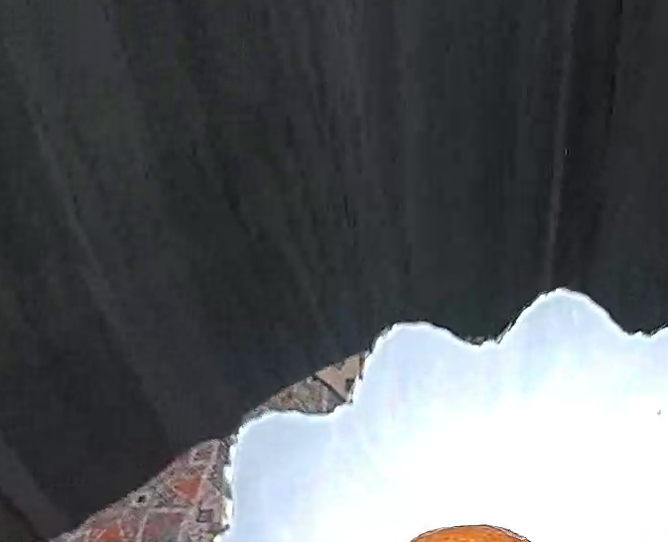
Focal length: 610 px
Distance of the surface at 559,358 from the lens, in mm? 213 mm
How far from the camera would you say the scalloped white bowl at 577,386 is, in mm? 210 mm
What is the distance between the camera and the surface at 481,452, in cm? 20.6 cm
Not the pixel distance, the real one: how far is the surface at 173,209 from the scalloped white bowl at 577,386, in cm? 21.5 cm
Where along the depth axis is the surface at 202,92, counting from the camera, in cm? 29.2 cm
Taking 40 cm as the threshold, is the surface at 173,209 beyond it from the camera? no
